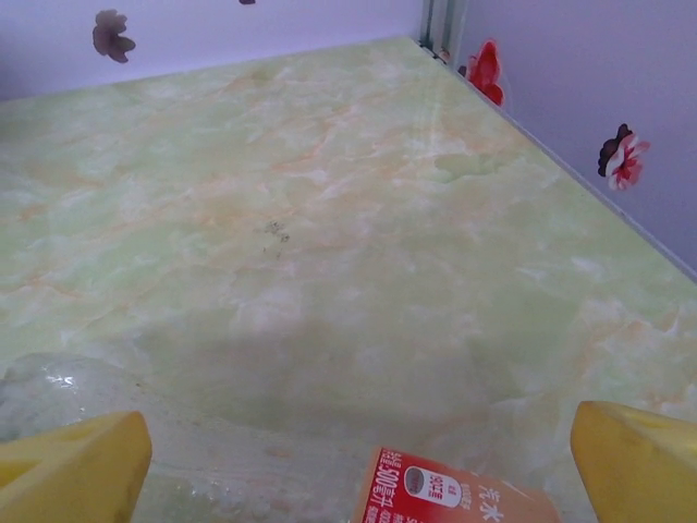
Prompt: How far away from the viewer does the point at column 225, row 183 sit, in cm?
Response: Close to 26.3 centimetres.

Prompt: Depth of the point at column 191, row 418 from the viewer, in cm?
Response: The camera is 16.5 centimetres from the point at column 191, row 418.

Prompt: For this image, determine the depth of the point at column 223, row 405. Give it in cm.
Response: It's about 16.9 centimetres away.

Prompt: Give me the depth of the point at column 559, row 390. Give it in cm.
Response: Roughly 17.2 centimetres.

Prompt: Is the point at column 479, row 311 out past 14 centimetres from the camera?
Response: Yes.

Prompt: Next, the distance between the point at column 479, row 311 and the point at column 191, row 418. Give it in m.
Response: I'd say 0.133 metres.

